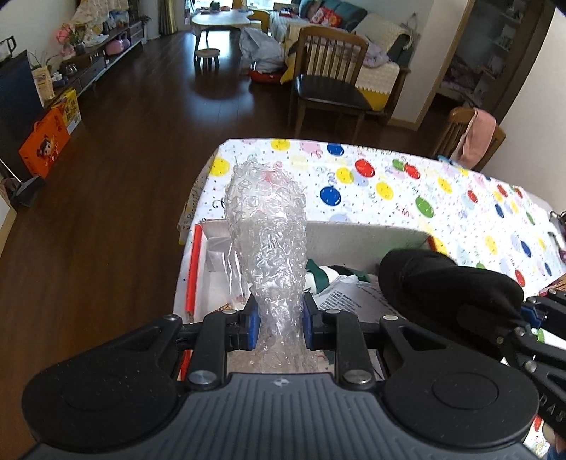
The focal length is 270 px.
Query: How far is pixel <402, 100> from where the picture was taken?
Result: That's 5.9 feet.
Query: How far is pixel <74, 173> from where the picture was taken?
Result: That's 4.3 feet.
Query: How far is pixel <123, 93> from where the picture was taken?
Result: That's 6.2 feet.
Query: How far is pixel <70, 147> from where the picture was taken?
Result: That's 4.7 feet.
Query: How far is pixel <410, 314> from where the picture was taken?
Result: That's 0.5 feet.
Query: How far is pixel <167, 212> from where the picture was taken?
Result: That's 4.1 feet.
Query: Estimate the camera's range to pixel <295, 90>.
Result: About 4.3 feet from the camera.
Query: How much is the distance from pixel <123, 93> to pixel <74, 173>?
Result: I'd say 3.6 feet.
